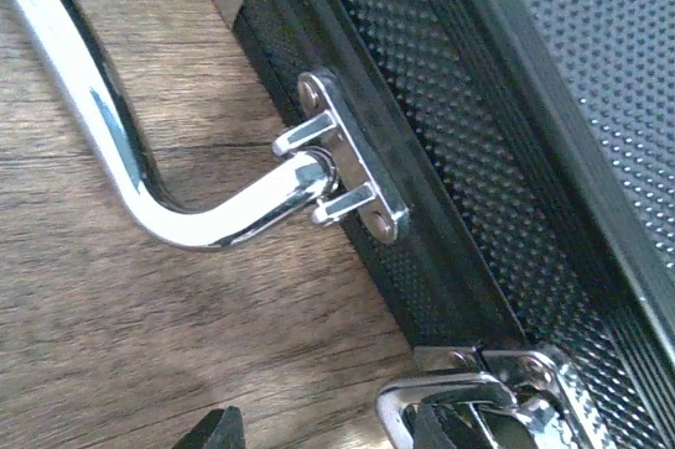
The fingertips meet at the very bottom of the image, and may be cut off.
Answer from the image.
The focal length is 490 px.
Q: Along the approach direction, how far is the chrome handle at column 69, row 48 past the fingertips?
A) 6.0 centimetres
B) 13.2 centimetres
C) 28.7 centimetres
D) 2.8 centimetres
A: D) 2.8 centimetres
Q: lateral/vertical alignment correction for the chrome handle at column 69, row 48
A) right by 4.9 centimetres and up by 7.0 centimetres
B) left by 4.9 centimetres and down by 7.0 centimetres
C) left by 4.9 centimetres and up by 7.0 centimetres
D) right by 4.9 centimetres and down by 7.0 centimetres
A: C) left by 4.9 centimetres and up by 7.0 centimetres
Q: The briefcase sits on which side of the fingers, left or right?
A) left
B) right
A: B) right
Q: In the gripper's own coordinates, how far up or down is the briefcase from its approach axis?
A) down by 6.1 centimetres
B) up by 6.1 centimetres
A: B) up by 6.1 centimetres
